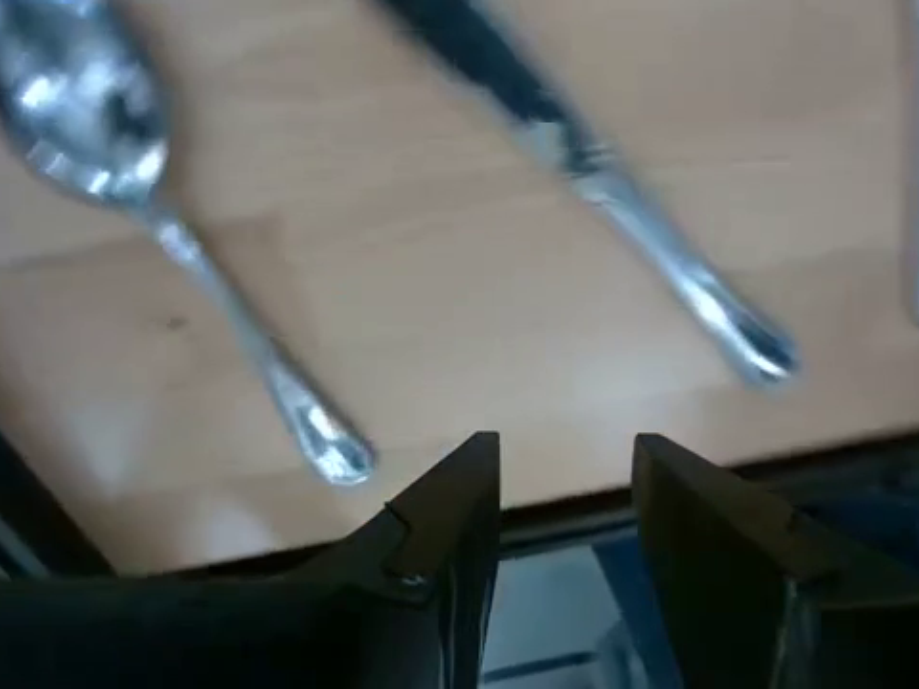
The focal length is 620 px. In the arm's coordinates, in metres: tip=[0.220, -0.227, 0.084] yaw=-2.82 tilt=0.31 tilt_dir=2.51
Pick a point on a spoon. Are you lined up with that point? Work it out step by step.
Spoon: pixel (66, 77)
Where the gripper would land: (466, 238)
Offset right in the picture: about -0.094 m
Offset up in the picture: about 0.049 m
Picture right, in the arm's axes = (cos(yaw), sin(yaw)) = (cos(-2.82), sin(-2.82)) = (-0.949, -0.316)
Picture up, in the arm's axes = (-sin(yaw), cos(yaw)) = (0.316, -0.949)
Move = offset right * picture right + offset up * picture up = -0.094 * (-0.949, -0.316) + 0.049 * (0.316, -0.949) = (0.105, -0.017) m
New position = tip + move = (0.220, -0.227) + (0.105, -0.017) = (0.325, -0.244) m
Distance to move = sqrt(0.105^2 + (-0.017)^2) = 0.106 m
Lined up (within 0.02 m)? 0.106 >= 0.02, so no
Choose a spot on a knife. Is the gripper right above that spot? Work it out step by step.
Knife: pixel (563, 133)
Where the gripper would land: (466, 238)
Offset right in the picture: about 0.027 m
Offset up in the picture: about 0.031 m
Picture right, in the arm's axes = (cos(yaw), sin(yaw)) = (cos(-2.82), sin(-2.82)) = (-0.949, -0.316)
Picture up, in the arm's axes = (-sin(yaw), cos(yaw)) = (0.316, -0.949)
Move = offset right * picture right + offset up * picture up = 0.027 * (-0.949, -0.316) + 0.031 * (0.316, -0.949) = (-0.016, -0.038) m
New position = tip + move = (0.220, -0.227) + (-0.016, -0.038) = (0.204, -0.265) m
Distance to move = sqrt((-0.016)^2 + (-0.038)^2) = 0.041 m
Lined up (within 0.02 m)? 0.041 >= 0.02, so no
